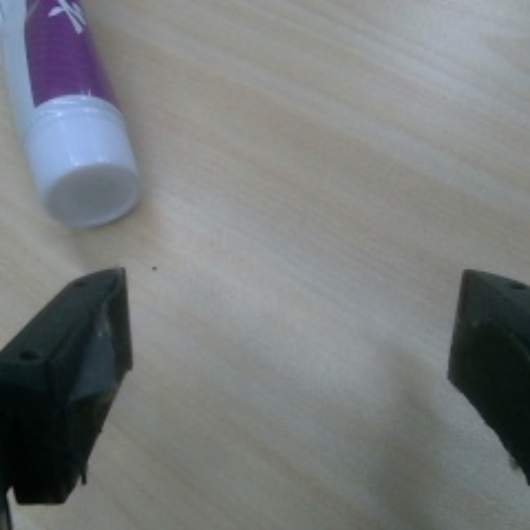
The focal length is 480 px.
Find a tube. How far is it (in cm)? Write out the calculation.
Position in the image: (67, 113)
Endpoints: (17, 121), (111, 91)
Size in the image = sqrt((111 - 17)^2 + (121 - 91)^2) = 99 px
Real size: about 2.6 cm
Depth = focal length * real size / size in the image = 480 * 2.6 / 99 = 12.6 cm
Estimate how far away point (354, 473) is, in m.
0.114
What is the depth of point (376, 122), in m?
0.154
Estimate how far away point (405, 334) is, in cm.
12.7
